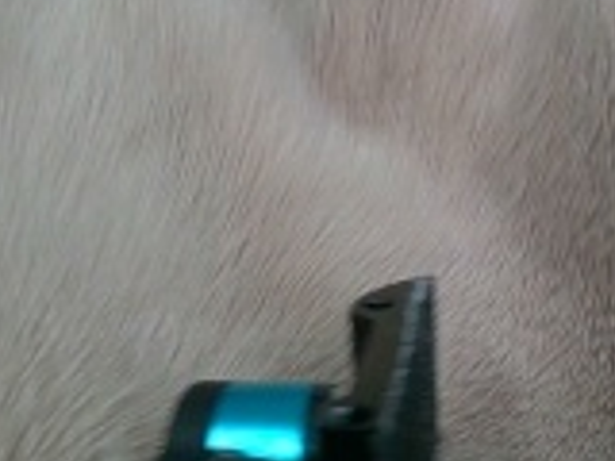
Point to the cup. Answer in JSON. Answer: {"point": null}
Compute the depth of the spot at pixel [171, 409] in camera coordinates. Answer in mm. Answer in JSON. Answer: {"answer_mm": 132}
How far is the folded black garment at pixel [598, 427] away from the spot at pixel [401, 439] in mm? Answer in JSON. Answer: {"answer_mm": null}
